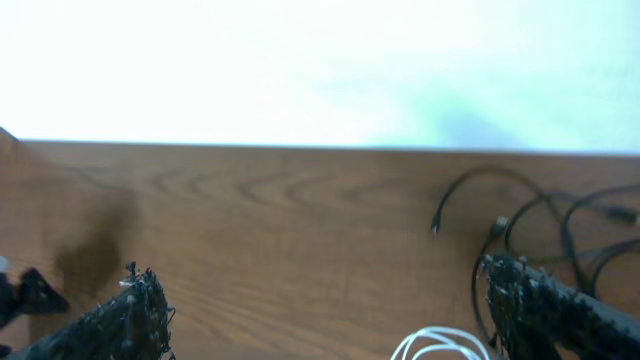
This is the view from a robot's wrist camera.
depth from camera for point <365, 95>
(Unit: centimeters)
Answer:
around 49.0 centimeters
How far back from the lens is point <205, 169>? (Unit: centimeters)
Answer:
around 64.7 centimeters
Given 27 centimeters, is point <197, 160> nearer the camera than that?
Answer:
no
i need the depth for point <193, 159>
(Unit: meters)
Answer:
around 0.672 meters
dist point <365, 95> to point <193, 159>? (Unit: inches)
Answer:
around 15.2 inches
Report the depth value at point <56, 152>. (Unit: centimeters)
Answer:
around 78.5 centimeters
